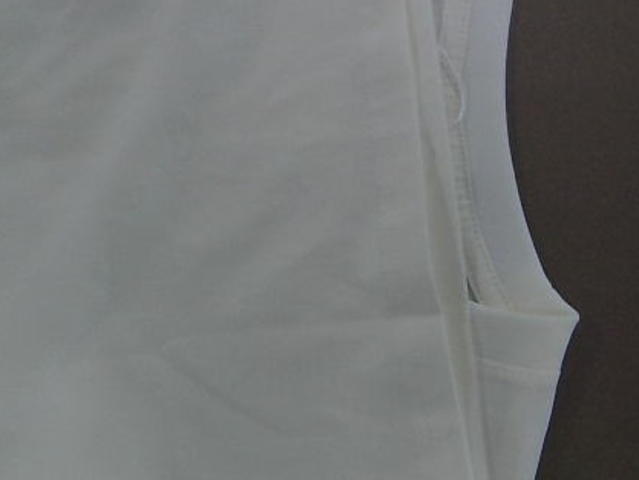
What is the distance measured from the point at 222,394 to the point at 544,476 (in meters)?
0.126

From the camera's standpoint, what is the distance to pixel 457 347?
0.895ft

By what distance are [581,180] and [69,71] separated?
21.4 centimetres

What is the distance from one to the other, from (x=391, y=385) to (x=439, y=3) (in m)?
0.153

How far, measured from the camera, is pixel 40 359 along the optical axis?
0.285 metres

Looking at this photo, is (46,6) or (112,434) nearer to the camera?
(112,434)

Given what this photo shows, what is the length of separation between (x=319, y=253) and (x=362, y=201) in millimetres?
27

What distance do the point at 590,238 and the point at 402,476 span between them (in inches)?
4.59

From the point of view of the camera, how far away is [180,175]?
0.945ft

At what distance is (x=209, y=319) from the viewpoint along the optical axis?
0.926 feet

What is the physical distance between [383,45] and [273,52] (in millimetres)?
45

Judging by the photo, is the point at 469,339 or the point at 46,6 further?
the point at 46,6

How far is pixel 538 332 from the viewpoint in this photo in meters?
0.270

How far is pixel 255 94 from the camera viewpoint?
288 mm

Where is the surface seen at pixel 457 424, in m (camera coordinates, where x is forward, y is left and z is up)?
(0.270, -0.052, -0.070)

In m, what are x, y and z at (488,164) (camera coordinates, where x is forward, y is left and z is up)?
(0.279, -0.066, 0.030)

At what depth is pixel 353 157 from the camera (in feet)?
0.927

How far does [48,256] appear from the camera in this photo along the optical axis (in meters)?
0.289

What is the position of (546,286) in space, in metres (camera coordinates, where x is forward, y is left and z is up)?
(0.274, -0.087, -0.018)

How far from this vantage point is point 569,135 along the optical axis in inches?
10.99

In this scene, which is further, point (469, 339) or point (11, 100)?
point (11, 100)
